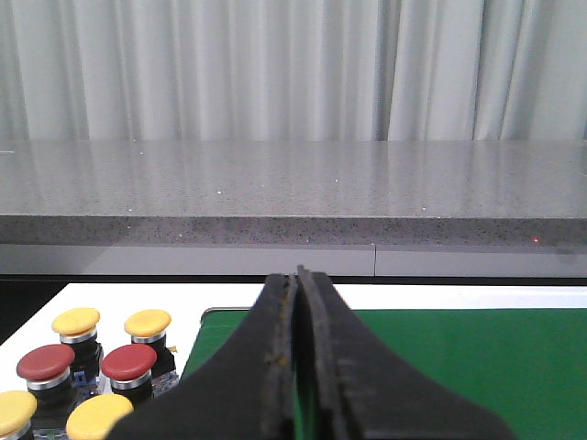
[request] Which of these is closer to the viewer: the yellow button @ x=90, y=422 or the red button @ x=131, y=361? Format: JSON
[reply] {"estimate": "yellow button"}
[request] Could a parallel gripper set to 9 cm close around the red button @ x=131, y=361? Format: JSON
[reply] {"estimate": true}
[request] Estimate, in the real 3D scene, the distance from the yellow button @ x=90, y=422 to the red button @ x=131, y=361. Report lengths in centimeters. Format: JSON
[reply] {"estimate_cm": 5.9}
